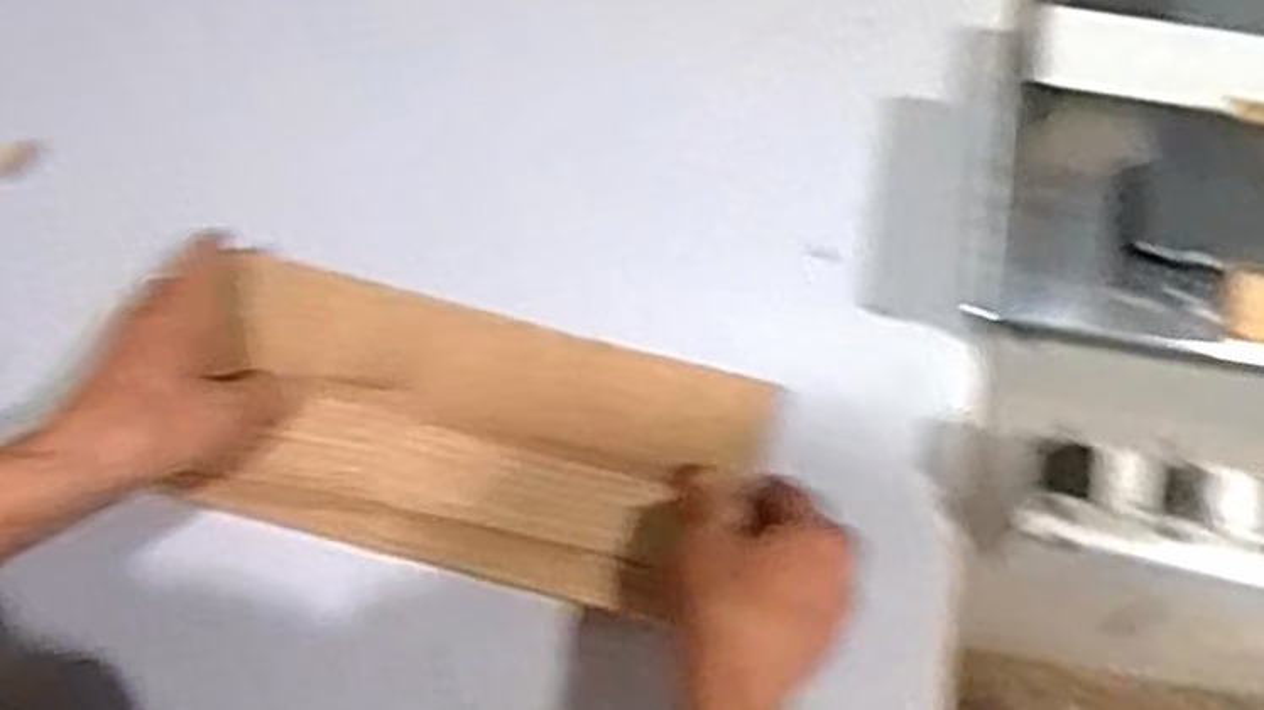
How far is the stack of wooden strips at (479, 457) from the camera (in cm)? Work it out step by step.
Edge pixels: (237, 313), (764, 450)
Real size ≈ 27.8 cm
Apparent size = √((764 − 237)² + (450 − 313)²) = 545 px
Focal length ≈ 1310 px
Distance = focal length × real size ÷ apparent size = 1310 × 27.8 ÷ 545 = 66.8 cm
